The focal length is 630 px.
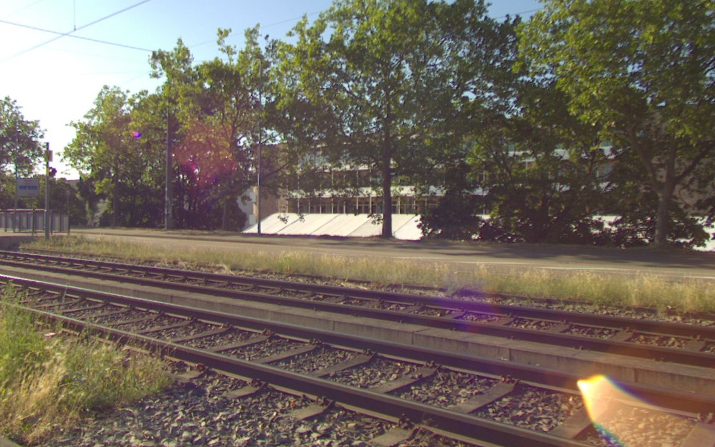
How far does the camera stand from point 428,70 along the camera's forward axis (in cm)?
2948

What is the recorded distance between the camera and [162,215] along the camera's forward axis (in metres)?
50.2

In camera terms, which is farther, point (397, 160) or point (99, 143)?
point (99, 143)

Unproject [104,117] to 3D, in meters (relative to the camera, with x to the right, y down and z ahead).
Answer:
(-18.22, -7.43, 43.10)

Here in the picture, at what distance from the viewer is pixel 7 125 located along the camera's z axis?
61339mm

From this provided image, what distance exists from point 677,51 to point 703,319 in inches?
681

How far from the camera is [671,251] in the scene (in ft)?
81.3

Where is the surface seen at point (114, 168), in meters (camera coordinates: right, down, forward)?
(-18.58, -4.04, 45.94)

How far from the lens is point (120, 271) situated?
13.8m

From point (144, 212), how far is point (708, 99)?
44.1m

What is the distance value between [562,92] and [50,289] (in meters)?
21.6

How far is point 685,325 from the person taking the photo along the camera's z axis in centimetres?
754

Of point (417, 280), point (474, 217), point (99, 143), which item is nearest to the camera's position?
point (417, 280)

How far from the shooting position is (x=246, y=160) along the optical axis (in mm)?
37887

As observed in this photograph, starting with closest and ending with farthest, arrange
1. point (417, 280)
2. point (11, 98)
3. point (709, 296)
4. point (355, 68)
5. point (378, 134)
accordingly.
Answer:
1. point (709, 296)
2. point (417, 280)
3. point (355, 68)
4. point (378, 134)
5. point (11, 98)

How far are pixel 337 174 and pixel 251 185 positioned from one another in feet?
17.9

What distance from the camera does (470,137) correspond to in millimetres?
36786

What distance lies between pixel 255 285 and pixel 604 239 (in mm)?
22938

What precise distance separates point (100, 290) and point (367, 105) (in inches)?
931

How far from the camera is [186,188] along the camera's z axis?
2113 inches

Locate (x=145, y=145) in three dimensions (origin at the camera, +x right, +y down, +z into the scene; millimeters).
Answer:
(-16435, -5871, 46963)

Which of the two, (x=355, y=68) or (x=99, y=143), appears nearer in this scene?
(x=355, y=68)

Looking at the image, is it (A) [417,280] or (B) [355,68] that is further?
(B) [355,68]
